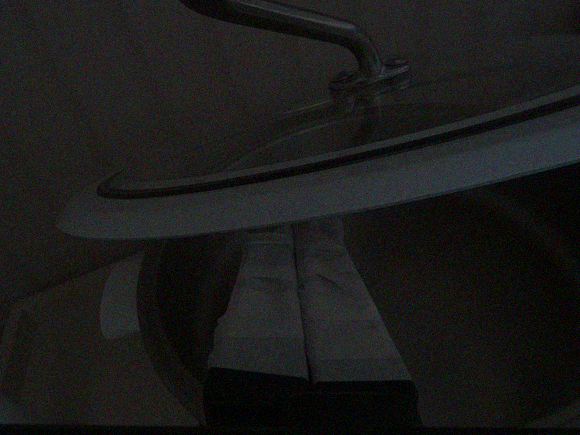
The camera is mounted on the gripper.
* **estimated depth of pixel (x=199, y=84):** 0.396 m
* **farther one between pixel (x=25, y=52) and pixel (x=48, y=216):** Pixel (x=48, y=216)
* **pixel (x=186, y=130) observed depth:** 0.415 m
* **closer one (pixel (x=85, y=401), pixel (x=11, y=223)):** Pixel (x=85, y=401)
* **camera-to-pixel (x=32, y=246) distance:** 0.420 m
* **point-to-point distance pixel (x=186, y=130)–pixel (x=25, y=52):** 0.159 m
